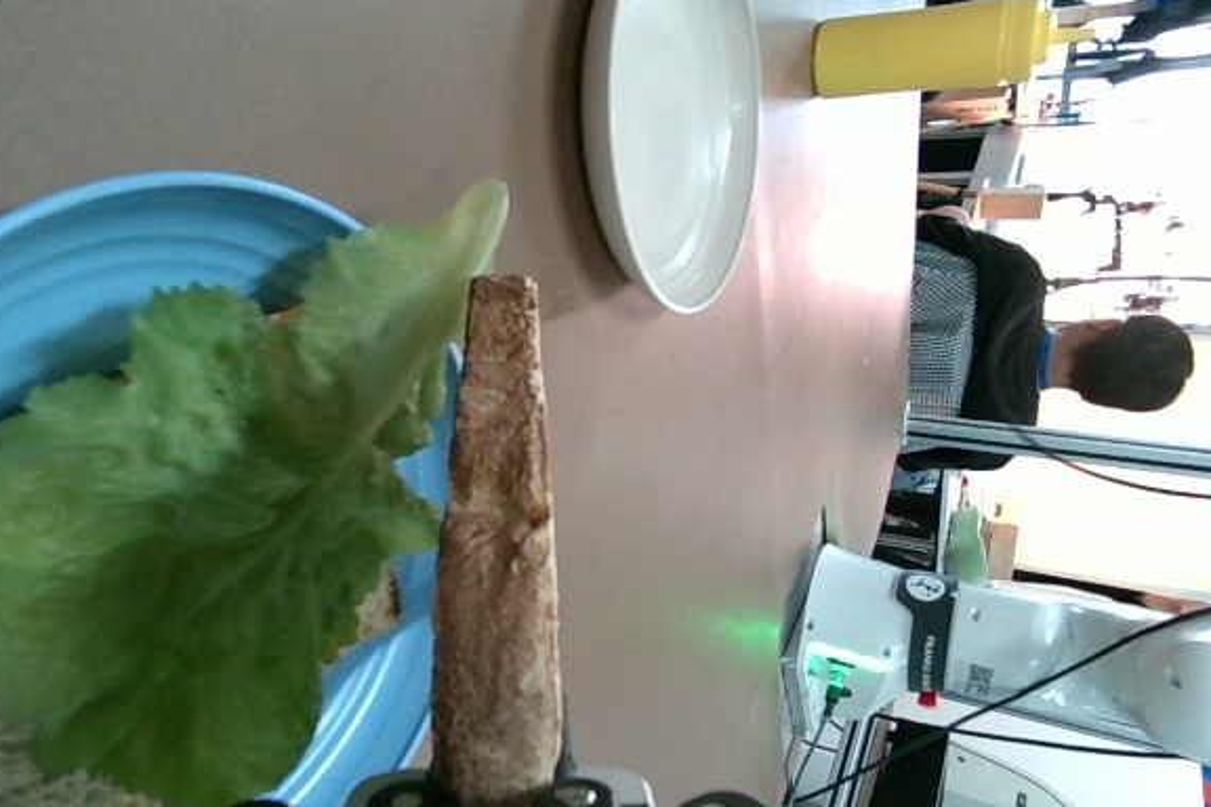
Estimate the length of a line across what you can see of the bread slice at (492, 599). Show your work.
Real span: about 1.9 cm
Endpoints: (436, 599), (556, 599)
Apparent span = 556 - 436 = 120 px
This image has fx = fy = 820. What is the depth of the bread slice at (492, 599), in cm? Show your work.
Depth = focal length * real span / apparent span = 820 * 1.9 / 120 = 13.0 cm
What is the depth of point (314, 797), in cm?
25.1
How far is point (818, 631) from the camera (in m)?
0.86
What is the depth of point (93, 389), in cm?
16.6
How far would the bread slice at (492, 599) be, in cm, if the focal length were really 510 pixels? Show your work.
Depth = focal length * real span / apparent span = 510 * 1.9 / 120 = 8.1 cm
